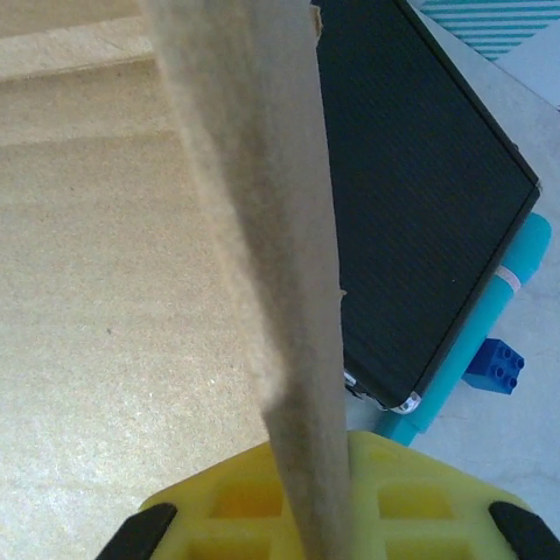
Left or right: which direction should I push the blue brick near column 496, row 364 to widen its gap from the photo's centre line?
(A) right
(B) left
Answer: (A) right
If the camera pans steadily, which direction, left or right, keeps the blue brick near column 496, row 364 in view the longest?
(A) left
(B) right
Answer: (B) right
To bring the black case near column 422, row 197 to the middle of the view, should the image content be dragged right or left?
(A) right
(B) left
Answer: (B) left
